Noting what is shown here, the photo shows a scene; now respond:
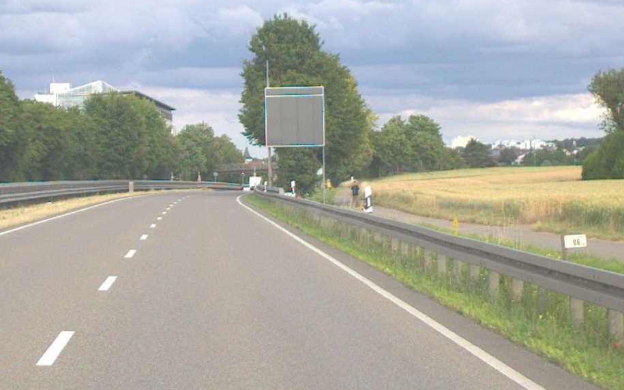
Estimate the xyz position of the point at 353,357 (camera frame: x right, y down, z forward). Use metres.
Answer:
(0.34, 1.34, 19.35)

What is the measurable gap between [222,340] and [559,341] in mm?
3052

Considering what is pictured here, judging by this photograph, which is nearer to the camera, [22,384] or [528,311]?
[22,384]

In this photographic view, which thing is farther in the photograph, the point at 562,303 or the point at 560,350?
the point at 562,303

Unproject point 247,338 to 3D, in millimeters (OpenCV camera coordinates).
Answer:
(-602, 1324, 21686)

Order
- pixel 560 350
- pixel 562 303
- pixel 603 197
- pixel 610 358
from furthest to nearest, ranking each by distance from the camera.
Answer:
pixel 603 197 → pixel 562 303 → pixel 560 350 → pixel 610 358

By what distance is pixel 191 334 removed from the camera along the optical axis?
22.1m

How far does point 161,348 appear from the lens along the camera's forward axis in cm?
2030

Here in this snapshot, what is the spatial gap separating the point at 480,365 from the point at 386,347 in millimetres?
1970

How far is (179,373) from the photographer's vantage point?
17922 mm

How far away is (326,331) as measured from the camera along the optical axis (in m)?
22.4

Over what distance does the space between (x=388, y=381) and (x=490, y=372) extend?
1.11m

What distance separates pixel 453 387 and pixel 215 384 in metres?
1.78

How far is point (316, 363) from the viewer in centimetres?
1893

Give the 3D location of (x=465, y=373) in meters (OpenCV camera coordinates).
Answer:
(1.17, 1.35, 17.87)

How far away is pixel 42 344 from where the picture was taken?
2078 centimetres

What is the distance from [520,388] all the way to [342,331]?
6.07 meters

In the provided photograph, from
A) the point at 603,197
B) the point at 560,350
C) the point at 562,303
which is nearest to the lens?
the point at 560,350

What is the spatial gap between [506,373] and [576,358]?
1054 millimetres

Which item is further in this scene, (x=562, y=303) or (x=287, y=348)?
(x=562, y=303)

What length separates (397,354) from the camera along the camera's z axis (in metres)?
19.7

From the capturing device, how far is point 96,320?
24180mm

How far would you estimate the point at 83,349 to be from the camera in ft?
66.1
